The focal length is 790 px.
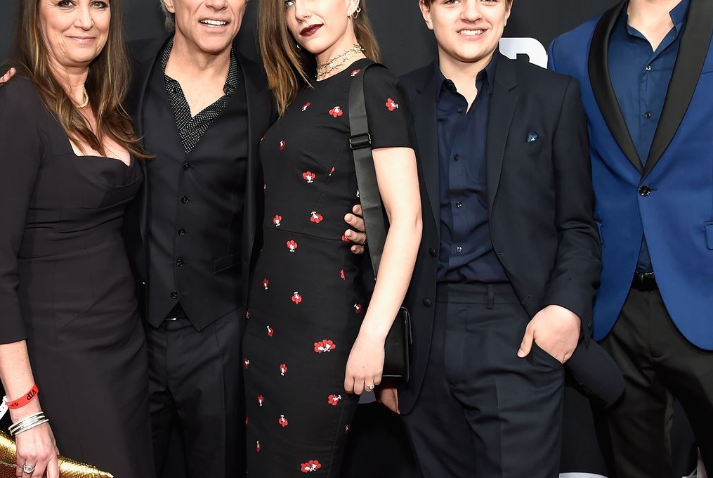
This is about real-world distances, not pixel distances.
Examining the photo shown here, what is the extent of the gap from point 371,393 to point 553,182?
1.11 m

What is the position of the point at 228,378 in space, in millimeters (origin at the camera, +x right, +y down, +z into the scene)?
(-374, 406, 2294)

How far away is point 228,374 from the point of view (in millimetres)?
2293

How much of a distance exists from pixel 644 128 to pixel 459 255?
62 centimetres

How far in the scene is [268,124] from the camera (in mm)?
2330

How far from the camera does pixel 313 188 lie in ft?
6.65

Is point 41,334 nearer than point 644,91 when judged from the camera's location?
Yes

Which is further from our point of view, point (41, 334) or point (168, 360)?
point (168, 360)

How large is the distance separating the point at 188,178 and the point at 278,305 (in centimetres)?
47

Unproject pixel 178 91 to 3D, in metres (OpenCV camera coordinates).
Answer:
(-0.53, -0.44, 2.30)

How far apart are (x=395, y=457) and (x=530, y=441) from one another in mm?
1052

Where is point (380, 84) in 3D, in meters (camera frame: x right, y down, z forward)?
(0.06, -0.39, 2.00)

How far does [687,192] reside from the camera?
7.08ft

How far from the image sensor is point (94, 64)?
209cm

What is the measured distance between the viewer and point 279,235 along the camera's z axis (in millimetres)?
2060

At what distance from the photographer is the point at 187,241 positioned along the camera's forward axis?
223cm

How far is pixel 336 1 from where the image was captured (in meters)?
2.09

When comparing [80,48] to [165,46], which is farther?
[165,46]

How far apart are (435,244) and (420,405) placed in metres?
0.45

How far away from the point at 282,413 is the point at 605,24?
56.2 inches

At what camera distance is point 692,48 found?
216 centimetres
